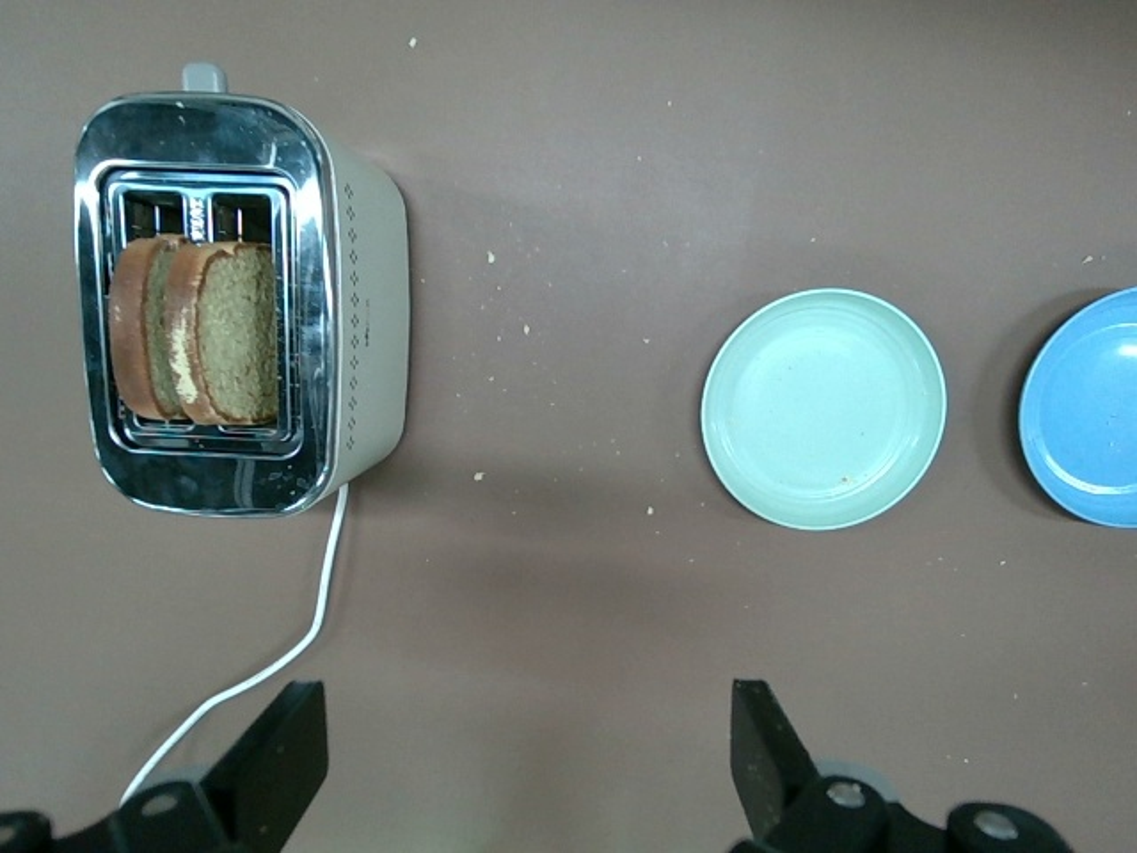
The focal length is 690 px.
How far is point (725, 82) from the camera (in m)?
0.536
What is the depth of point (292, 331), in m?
0.401
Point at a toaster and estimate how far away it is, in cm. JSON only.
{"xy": [365, 302], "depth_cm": 45.0}
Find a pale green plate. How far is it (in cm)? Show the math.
Pixel: (821, 409)
Edges: (711, 466), (935, 354)
Span in the image = √((935 − 711)² + (466 − 354)²) = 250 px
True span ≈ 19.9 cm
Distance from the camera = focal length × true span ÷ span in the image = 690 × 19.9 ÷ 250 = 54.9 cm
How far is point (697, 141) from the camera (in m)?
0.545
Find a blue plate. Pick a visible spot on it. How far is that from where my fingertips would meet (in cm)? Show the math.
Where the fingertips would meet: at (530, 694), depth ≈ 16.4 cm
Blue plate: at (1088, 432), depth ≈ 56.0 cm
Ahead = object depth − fingertip depth = 56.0 − 16.4 = 39.6 cm
Right of the fingertips ≈ 43.2 cm
Down from the fingertips ≈ -6.3 cm
Straight-line distance = √(ahead² + right² + down²) = √(39.6² + 43.2² + (-6.3)²) = 58.9 cm
